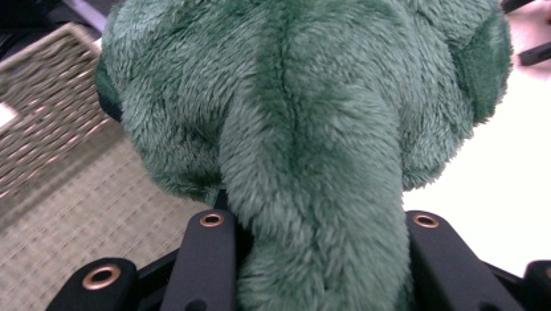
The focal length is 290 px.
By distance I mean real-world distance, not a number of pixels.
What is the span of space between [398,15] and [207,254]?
79mm

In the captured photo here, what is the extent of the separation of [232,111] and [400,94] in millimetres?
46

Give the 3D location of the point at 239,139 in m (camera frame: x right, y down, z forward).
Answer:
(-0.010, -0.004, 0.076)

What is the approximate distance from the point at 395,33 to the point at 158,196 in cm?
26.8

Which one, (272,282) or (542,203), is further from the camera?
(542,203)

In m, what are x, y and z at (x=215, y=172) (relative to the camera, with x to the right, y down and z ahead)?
(-0.019, 0.006, 0.092)

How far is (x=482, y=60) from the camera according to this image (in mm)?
84

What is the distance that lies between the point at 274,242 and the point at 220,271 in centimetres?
1.4

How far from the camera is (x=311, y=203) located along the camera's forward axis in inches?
2.61

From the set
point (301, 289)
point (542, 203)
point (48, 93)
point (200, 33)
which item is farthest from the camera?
point (542, 203)

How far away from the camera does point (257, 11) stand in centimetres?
8.0

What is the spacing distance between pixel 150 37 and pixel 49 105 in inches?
9.91

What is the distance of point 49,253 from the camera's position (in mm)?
266

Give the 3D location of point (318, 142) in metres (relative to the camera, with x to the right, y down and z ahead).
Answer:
(0.010, -0.003, 0.070)

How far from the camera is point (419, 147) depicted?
0.290ft

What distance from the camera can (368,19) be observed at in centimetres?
7.7

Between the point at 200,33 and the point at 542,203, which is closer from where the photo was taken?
the point at 200,33

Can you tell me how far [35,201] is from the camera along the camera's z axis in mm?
287

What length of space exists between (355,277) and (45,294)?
1.007 feet

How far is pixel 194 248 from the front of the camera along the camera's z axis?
0.216 feet

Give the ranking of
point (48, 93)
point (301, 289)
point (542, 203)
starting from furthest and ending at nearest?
1. point (542, 203)
2. point (48, 93)
3. point (301, 289)

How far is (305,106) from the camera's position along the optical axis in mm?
72
